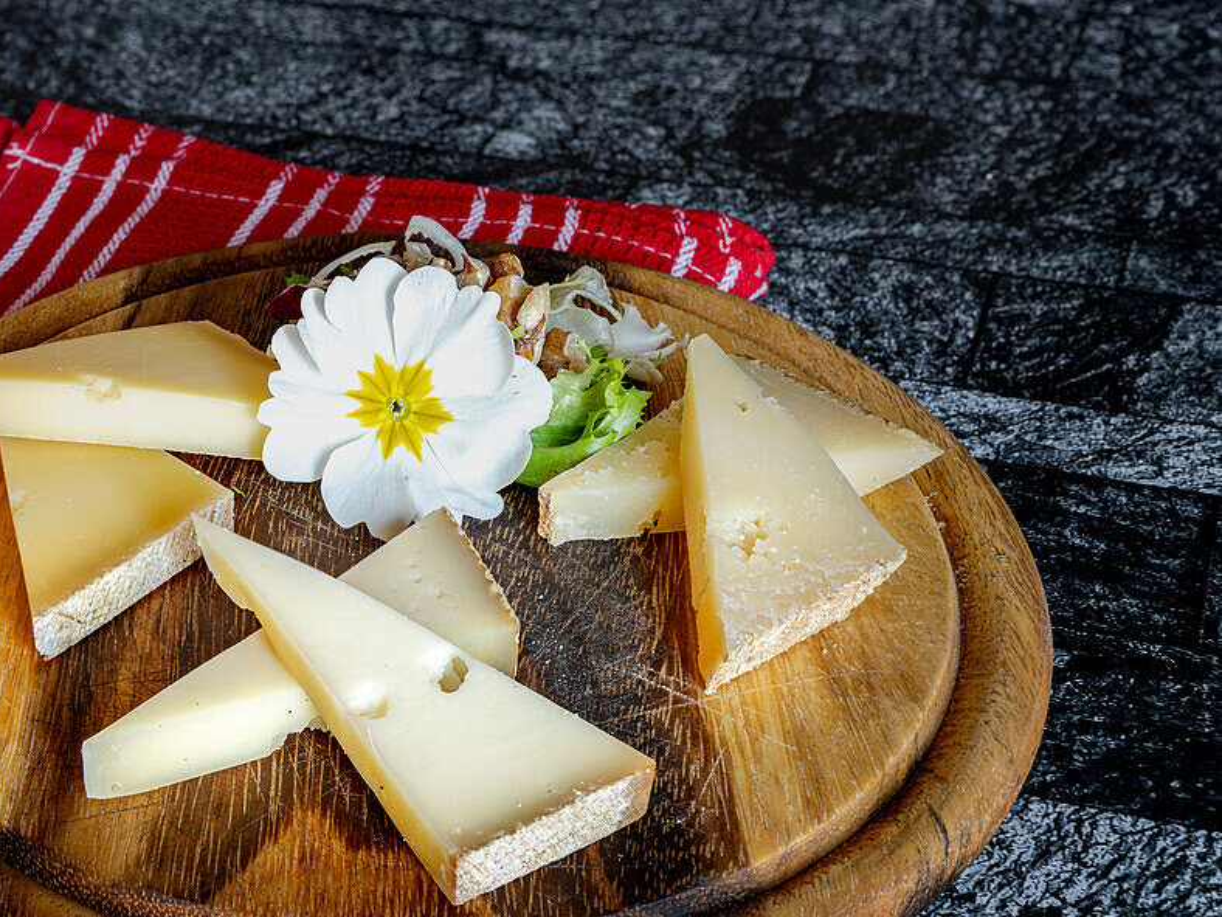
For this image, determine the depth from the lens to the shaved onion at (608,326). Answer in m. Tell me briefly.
About 0.470 m.
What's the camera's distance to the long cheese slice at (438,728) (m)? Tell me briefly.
Somewhere near 0.385 m.
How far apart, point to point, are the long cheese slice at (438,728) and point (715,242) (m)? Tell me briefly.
Somewhere around 0.238 m.
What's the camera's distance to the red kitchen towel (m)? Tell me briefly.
Roughly 0.586 m.
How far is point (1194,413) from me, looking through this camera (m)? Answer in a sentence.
It's 0.581 m away.
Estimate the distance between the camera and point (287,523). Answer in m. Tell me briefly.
Looks like 0.444 m.
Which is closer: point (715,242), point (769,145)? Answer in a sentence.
It's point (715,242).
